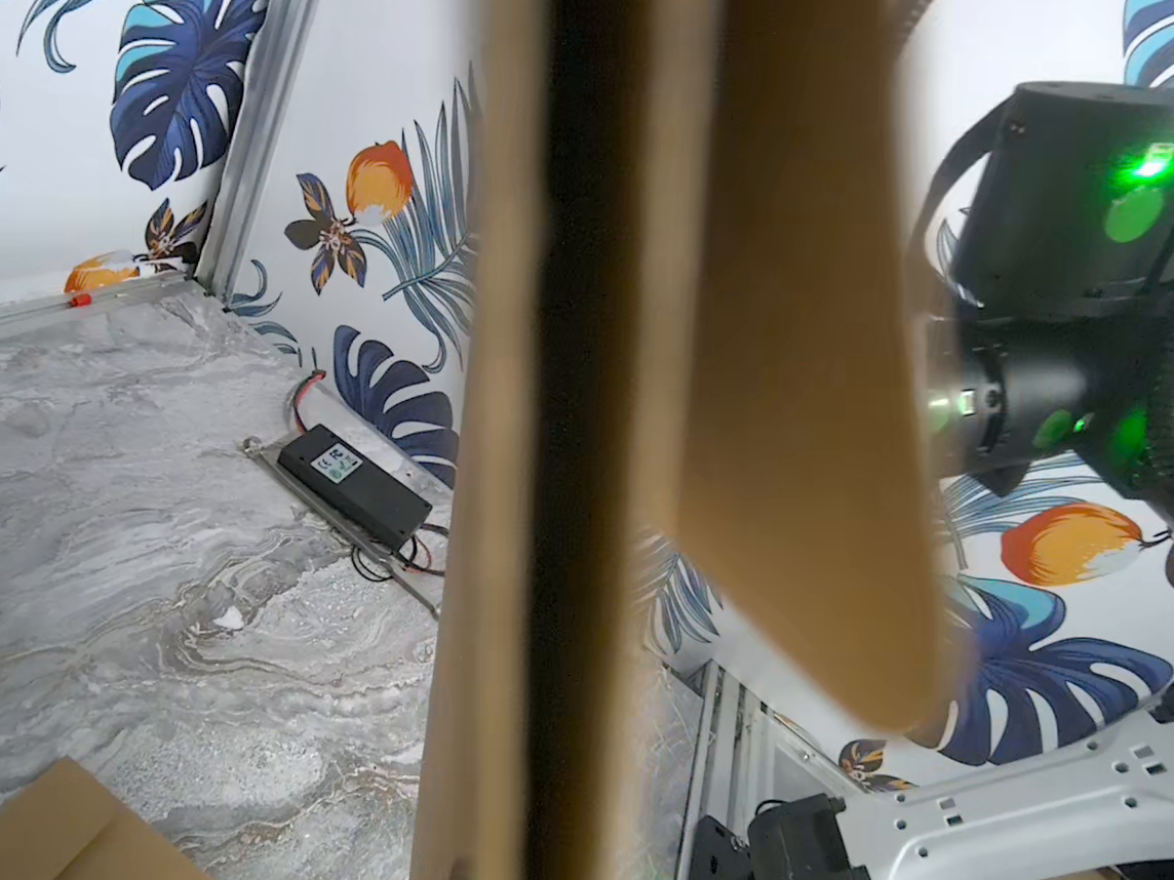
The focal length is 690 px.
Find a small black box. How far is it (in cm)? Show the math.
Pixel: (322, 461)
Edges: (293, 440), (414, 531)
Size in pixels = √((414 - 293)² + (531 - 440)²) = 151 px
Real size ≈ 13.9 cm
Distance = focal length × real size / size in pixels = 690 × 13.9 / 151 = 63.5 cm
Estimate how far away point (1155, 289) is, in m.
0.222
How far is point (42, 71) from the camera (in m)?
0.532
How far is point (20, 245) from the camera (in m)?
0.613
